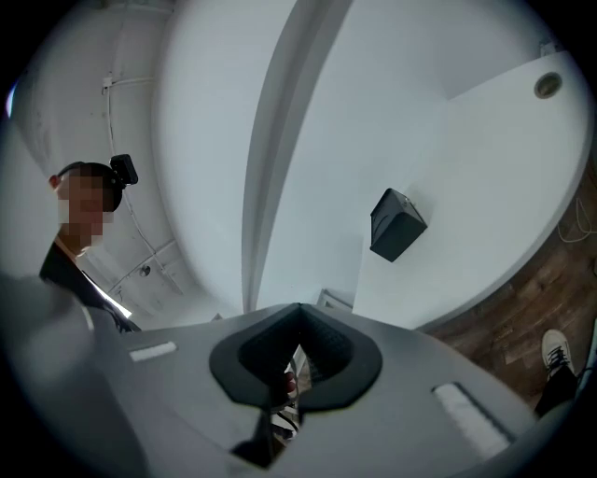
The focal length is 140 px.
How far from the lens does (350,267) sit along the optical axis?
0.883m

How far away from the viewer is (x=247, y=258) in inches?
47.75

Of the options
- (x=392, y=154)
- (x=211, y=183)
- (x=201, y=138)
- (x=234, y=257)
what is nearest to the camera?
(x=392, y=154)

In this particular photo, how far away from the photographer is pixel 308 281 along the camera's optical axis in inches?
44.95

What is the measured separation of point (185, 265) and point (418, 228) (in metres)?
3.416

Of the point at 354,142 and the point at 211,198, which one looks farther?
the point at 211,198

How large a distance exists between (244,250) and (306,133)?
3.044 ft

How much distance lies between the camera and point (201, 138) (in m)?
0.642

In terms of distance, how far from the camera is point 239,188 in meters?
0.713

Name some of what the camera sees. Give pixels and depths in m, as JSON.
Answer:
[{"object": "box", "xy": [397, 225], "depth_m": 0.295}]

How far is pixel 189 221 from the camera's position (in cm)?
124.7

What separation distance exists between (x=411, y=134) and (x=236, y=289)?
203.5 centimetres

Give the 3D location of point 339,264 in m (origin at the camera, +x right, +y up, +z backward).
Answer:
(0.260, -0.191, -0.910)

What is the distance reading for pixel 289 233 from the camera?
951 millimetres

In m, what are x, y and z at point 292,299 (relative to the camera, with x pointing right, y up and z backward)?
(-0.082, -0.677, -1.432)

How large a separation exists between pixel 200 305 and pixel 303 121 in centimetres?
379.7

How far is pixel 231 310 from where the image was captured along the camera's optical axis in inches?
100.85

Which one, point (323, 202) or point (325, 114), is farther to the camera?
point (323, 202)
